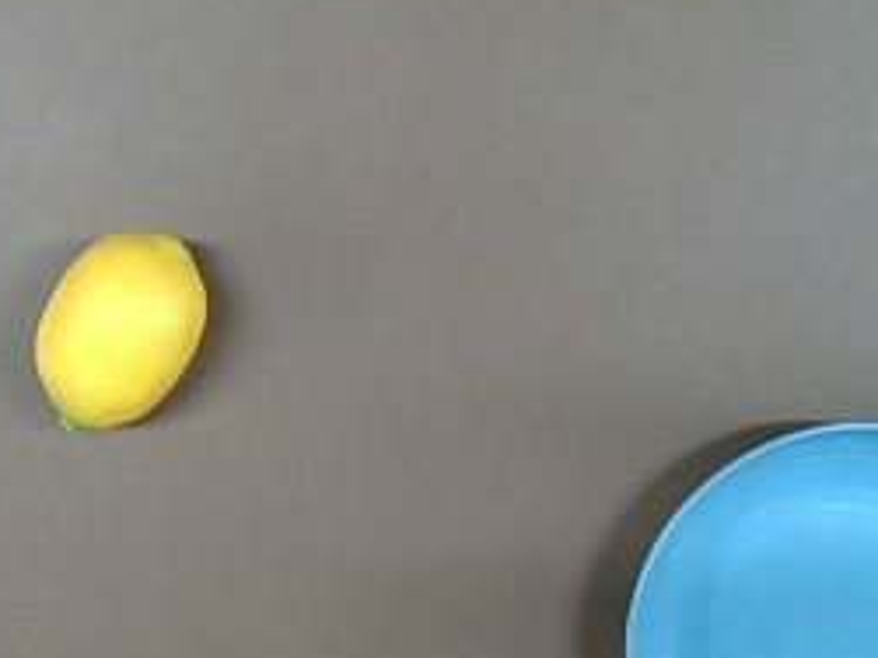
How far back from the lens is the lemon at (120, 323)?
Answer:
In this image, the depth of the lemon at (120, 323) is roughly 21.1 inches.
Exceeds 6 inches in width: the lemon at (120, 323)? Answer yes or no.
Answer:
no
